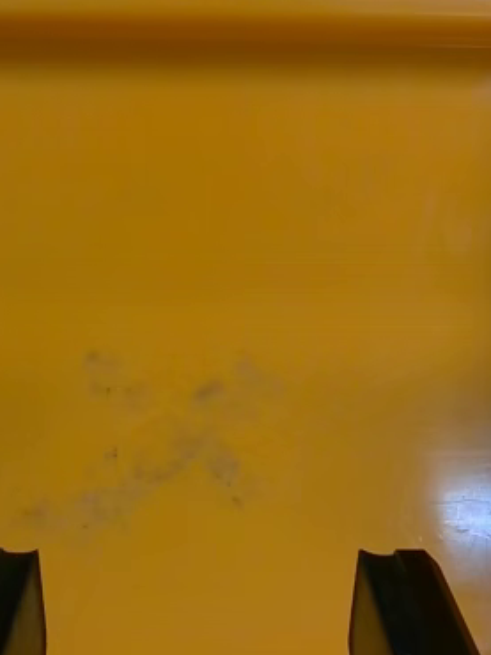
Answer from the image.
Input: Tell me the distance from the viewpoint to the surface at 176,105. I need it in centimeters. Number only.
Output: 19.6
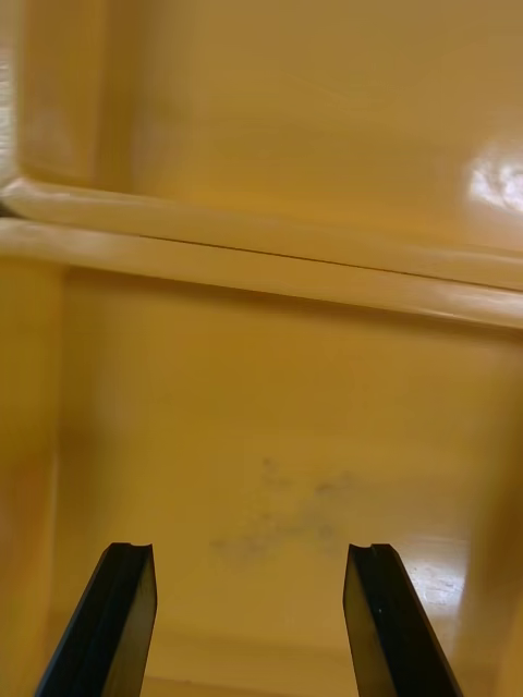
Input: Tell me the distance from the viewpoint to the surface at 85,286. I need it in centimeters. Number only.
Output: 23.9
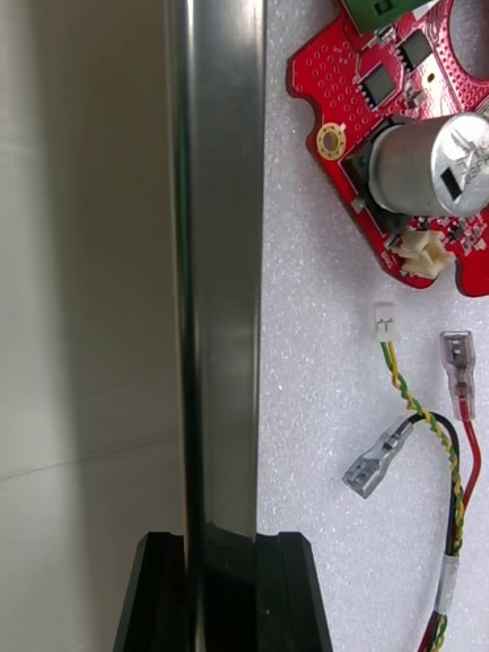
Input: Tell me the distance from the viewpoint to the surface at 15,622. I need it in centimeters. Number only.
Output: 12.8
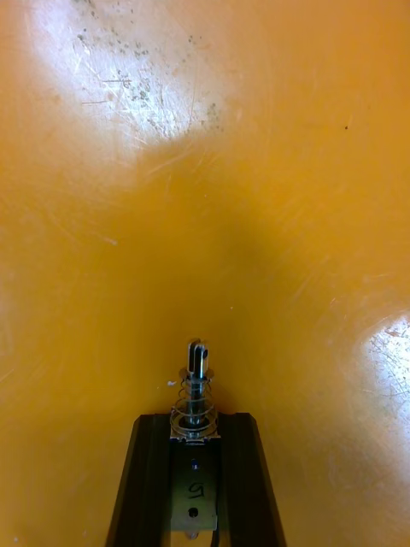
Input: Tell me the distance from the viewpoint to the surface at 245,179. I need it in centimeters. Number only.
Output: 8.7
